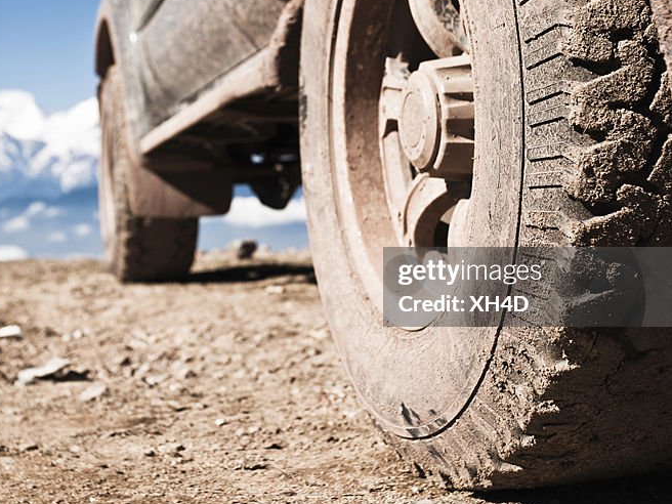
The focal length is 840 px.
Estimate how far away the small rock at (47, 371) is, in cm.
301.4
